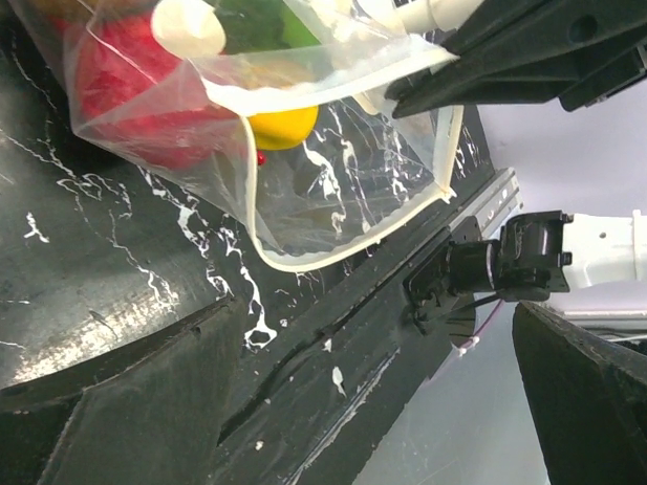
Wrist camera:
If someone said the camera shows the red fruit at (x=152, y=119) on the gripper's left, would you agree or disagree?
Agree.

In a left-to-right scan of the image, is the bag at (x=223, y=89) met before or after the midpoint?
Before.

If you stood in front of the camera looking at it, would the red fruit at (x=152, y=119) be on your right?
Yes.

